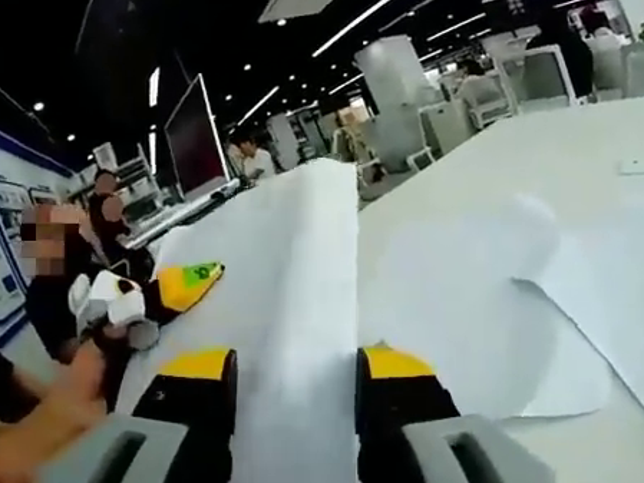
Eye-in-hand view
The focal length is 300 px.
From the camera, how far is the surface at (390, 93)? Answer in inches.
The depth is 234.4 in.
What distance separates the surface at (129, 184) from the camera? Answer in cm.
Around 387.8 cm.
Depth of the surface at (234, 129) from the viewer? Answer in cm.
469.0 cm, roughly.
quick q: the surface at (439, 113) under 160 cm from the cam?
no
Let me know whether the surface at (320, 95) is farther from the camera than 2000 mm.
yes
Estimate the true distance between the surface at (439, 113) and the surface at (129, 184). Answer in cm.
My estimate is 441.0 cm.
